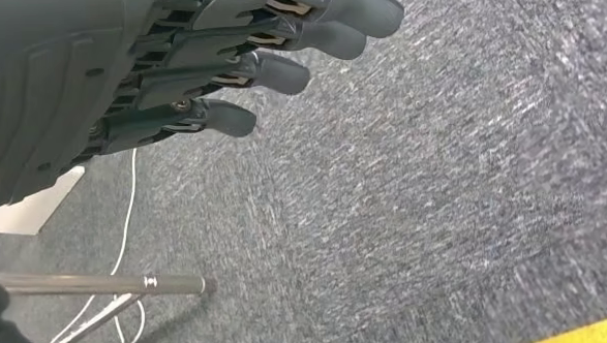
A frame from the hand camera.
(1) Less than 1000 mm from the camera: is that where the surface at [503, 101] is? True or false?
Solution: true
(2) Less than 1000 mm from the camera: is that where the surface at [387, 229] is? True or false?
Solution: true
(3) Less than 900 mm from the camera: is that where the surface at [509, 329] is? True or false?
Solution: true
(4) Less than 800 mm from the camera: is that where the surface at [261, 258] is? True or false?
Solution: true
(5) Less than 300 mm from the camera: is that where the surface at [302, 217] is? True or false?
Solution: false
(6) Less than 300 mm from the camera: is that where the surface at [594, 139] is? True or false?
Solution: false
